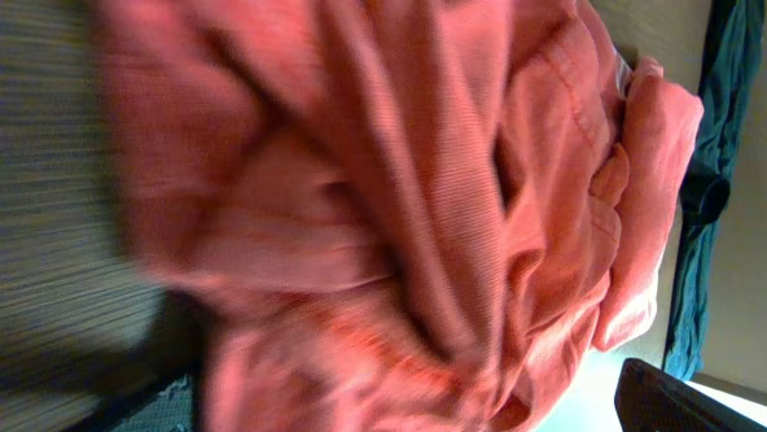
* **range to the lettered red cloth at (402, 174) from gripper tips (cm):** 4.7
